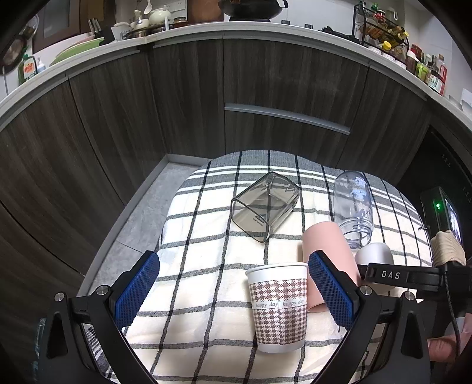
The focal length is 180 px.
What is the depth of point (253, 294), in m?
0.169
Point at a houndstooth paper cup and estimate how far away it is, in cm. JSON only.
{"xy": [279, 304], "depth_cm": 14.8}
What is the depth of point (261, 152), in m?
0.405
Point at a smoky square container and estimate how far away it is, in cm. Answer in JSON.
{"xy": [265, 207], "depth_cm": 23.3}
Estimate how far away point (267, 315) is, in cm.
14.8
